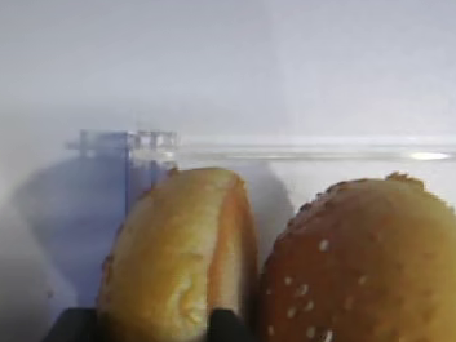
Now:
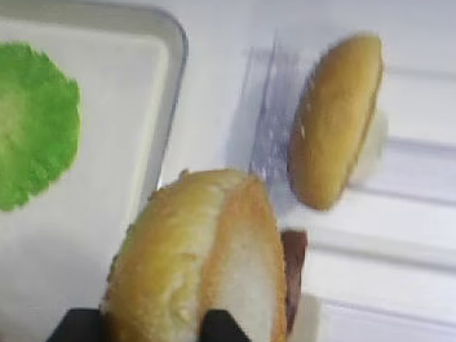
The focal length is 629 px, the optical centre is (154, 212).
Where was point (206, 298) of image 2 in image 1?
moved
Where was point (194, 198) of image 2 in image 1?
moved
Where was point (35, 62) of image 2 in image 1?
out of view
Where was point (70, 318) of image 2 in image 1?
on the gripper
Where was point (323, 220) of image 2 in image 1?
out of view
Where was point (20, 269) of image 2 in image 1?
out of view
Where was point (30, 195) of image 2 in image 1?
out of view
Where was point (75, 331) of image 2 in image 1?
on the gripper
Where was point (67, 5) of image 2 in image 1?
out of view
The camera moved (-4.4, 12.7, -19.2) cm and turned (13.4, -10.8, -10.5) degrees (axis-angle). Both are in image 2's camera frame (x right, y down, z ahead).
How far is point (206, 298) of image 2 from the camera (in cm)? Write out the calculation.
Same point in image 1: it moved, so can't triangulate
Depth by eye ≈ 11.3 cm
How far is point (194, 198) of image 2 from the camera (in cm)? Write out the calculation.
Same point in image 1: it moved, so can't triangulate
Depth by eye ≈ 12.5 cm
